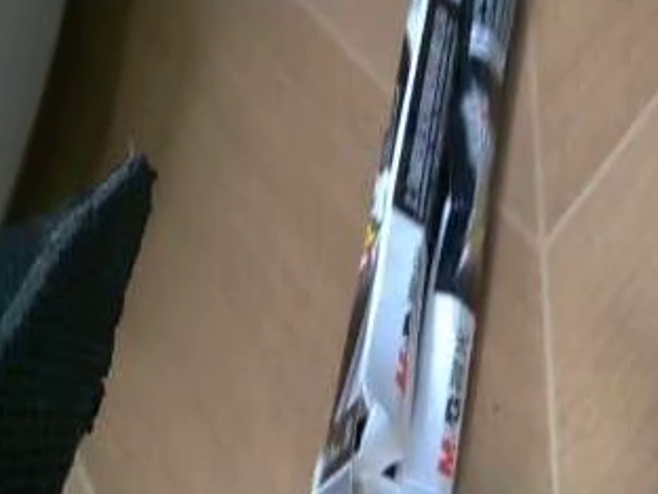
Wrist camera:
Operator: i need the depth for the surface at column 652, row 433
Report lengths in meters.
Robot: The camera is 0.204 m from the surface at column 652, row 433.
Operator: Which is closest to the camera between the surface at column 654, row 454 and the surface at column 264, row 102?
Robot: It looks like the surface at column 654, row 454 is nearer.
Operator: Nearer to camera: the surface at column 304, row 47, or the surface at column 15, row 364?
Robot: The surface at column 15, row 364 is nearer the lens.
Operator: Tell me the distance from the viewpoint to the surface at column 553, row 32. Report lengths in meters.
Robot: Somewhere near 0.261 m.
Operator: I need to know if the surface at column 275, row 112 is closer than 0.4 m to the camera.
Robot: yes
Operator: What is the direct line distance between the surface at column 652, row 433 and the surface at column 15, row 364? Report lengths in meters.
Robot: I get 0.184 m.
